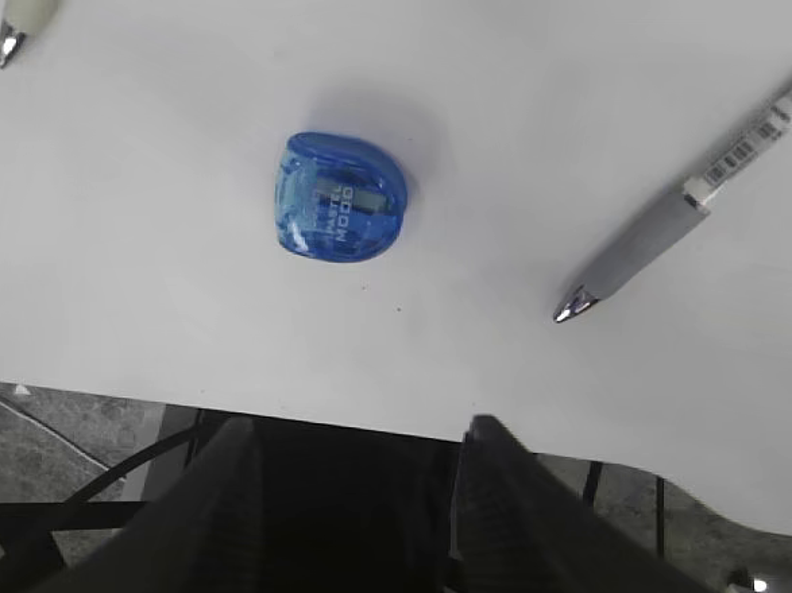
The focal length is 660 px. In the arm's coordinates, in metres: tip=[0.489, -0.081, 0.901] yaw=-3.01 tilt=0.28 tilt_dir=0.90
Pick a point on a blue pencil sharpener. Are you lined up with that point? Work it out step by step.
Blue pencil sharpener: pixel (340, 188)
Going straight down, the gripper lands at: (420, 179)
Error right in the picture ≈ -0.023 m
Error up in the picture ≈ 0.003 m
Picture right, in the arm's axes = (cos(yaw), sin(yaw)) = (cos(-3.01), sin(-3.01)) = (-0.991, -0.131)
Picture up, in the arm's axes = (-sin(yaw), cos(yaw)) = (0.131, -0.991)
Move = error right × picture right + error up × picture up = -0.023 × (-0.991, -0.131) + 0.003 × (0.131, -0.991) = (0.023, 0.000) m
Goal = tip + move = (0.489, -0.081) + (0.023, 0.000) = (0.512, -0.081) m
Length of the move = √(0.023² + 0.000²) = 0.023 m
Lined up (within 0.02 m)? 0.023 ≥ 0.02, so no
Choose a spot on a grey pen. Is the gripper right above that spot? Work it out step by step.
Grey pen: pixel (671, 216)
Going straight down, the gripper lands at: (420, 179)
Error right in the picture ≈ 0.074 m
Error up in the picture ≈ -0.002 m
Picture right, in the arm's axes = (cos(yaw), sin(yaw)) = (cos(-3.01), sin(-3.01)) = (-0.991, -0.131)
Picture up, in the arm's axes = (-sin(yaw), cos(yaw)) = (0.131, -0.991)
Move = error right × picture right + error up × picture up = 0.074 × (-0.991, -0.131) + (-0.002) × (0.131, -0.991) = (-0.074, -0.008) m
Goal = tip + move = (0.489, -0.081) + (-0.074, -0.008) = (0.415, -0.089) m
Length of the move = √((-0.074)² + (-0.008)²) = 0.074 m
Lined up (within 0.02 m)? 0.074 ≥ 0.02, so no
